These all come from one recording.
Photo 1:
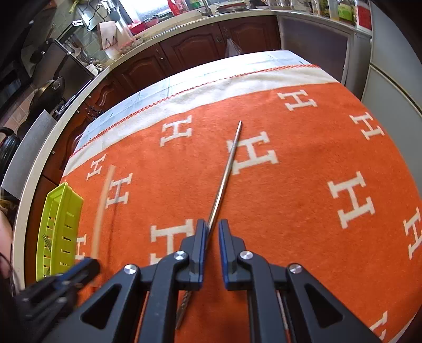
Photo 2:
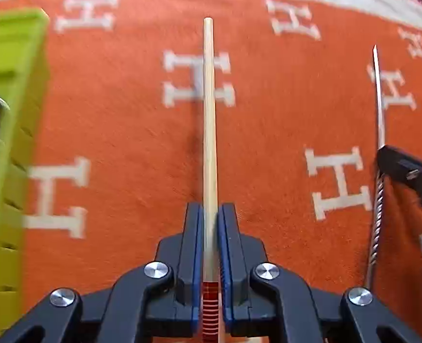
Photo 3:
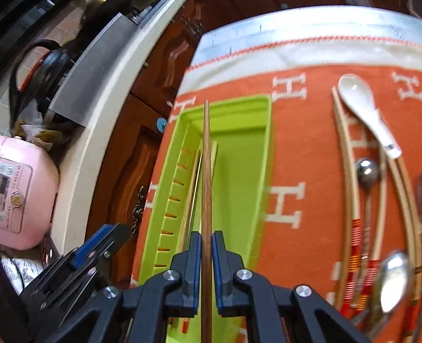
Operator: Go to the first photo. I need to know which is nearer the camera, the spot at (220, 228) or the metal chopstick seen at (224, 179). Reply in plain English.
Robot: The spot at (220, 228).
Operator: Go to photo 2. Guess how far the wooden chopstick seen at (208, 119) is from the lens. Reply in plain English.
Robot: 5.8 inches from the camera.
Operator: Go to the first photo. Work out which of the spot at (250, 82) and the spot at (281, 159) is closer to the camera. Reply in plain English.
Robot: The spot at (281, 159), by the look of it.
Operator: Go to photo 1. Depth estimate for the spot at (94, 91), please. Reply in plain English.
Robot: Estimated at 22.1 inches.
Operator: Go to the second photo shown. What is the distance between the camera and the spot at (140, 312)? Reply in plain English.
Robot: It's about 2.6 inches away.
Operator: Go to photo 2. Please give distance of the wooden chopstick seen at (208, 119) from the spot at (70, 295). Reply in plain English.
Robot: I'd say 4.1 inches.
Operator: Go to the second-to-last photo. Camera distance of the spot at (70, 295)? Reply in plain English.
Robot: I'd estimate 2.7 inches.
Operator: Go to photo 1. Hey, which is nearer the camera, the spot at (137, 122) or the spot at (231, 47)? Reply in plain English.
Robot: The spot at (137, 122) is closer.
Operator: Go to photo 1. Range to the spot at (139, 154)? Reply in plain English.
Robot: About 8.3 inches from the camera.
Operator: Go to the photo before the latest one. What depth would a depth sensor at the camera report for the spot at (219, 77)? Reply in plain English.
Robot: Estimated at 7.6 inches.
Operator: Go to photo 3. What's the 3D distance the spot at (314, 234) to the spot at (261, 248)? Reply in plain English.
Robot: Roughly 2.1 inches in a straight line.
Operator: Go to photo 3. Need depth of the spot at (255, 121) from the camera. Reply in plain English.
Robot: 8.3 inches from the camera.
